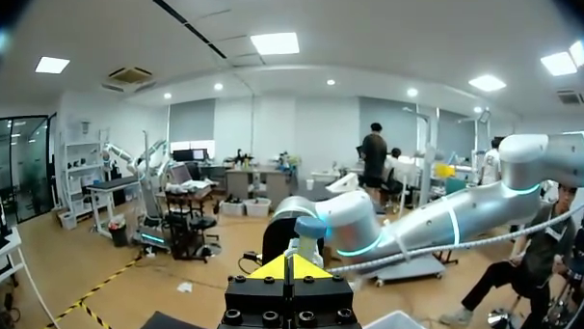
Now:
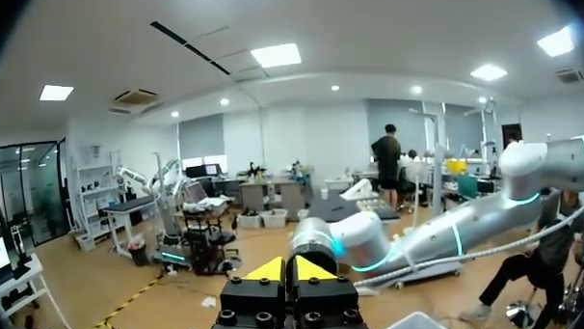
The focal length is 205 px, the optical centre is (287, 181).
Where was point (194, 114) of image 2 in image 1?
[186, 97]
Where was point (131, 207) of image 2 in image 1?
[115, 186]
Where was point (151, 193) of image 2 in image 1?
[136, 172]
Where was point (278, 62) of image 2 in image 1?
[276, 50]
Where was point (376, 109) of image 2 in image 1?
[368, 107]
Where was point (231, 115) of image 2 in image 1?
[224, 100]
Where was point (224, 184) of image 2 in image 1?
[209, 170]
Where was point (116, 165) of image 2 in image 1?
[103, 142]
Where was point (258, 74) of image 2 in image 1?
[255, 61]
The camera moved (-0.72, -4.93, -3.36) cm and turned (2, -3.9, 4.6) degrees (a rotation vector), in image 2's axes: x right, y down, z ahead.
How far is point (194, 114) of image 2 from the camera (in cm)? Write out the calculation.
Match in image 1: (186, 97)
Lens distortion: too large to triangulate
Depth ≈ 474.9 cm
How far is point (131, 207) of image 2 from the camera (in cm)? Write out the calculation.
Match in image 1: (115, 186)
Lens distortion: too large to triangulate
Depth ≈ 221.5 cm
